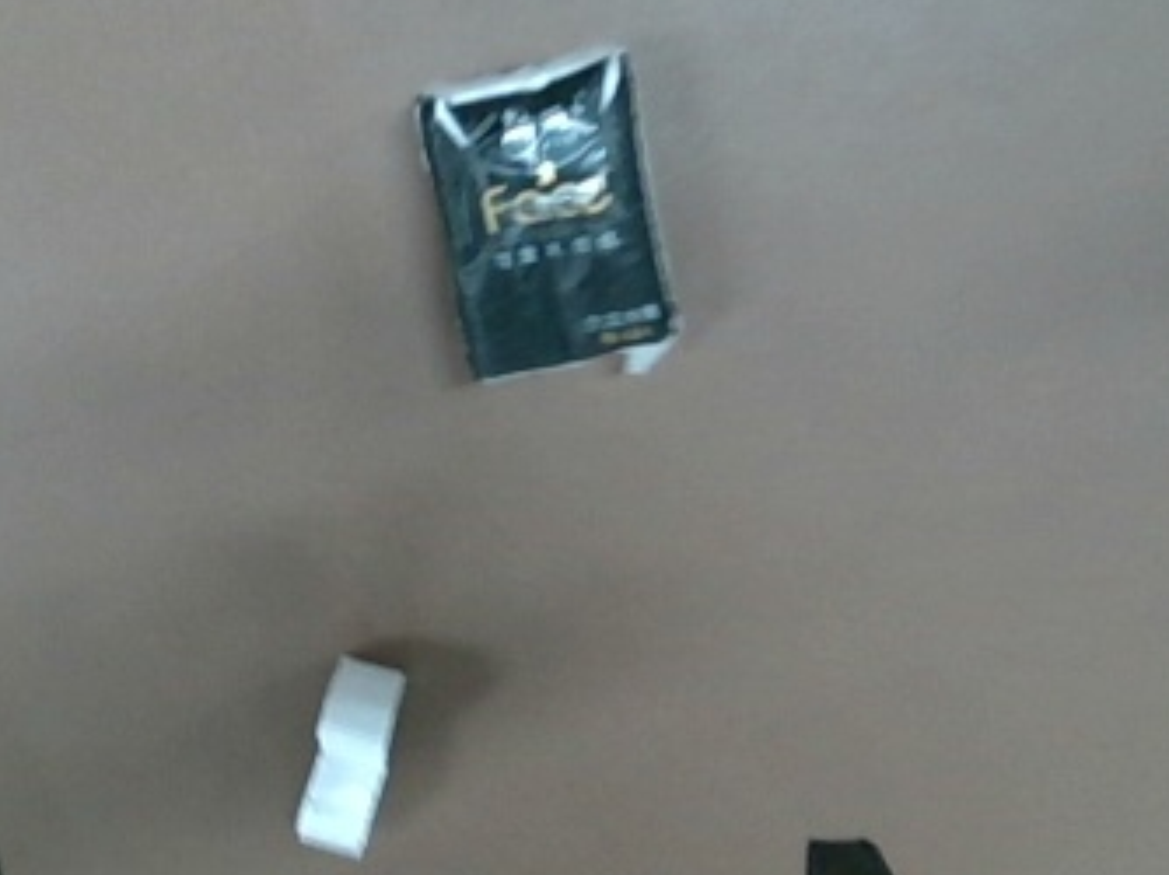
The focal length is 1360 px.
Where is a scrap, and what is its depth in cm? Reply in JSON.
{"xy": [355, 757], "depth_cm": 34.9}
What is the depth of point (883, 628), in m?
0.372
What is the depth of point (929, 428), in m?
0.360
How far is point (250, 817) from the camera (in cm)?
39.4
